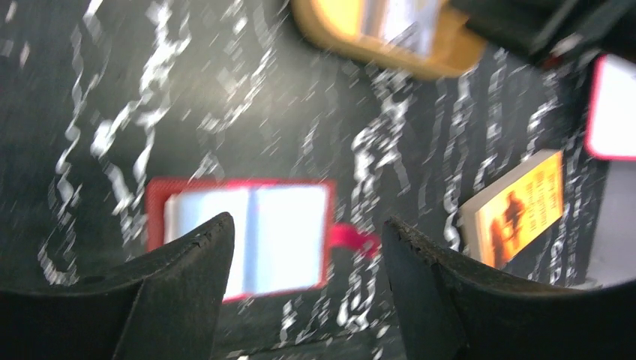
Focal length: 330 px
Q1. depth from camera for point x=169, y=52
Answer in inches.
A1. Approximately 9.1 in.

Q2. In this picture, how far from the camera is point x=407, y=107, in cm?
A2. About 33.7 cm.

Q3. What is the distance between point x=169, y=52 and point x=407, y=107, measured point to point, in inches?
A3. Approximately 9.0 in.

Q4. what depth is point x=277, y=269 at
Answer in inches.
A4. 11.3 in from the camera.

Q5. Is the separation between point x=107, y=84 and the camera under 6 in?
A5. no

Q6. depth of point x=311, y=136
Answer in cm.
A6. 29.3 cm from the camera.

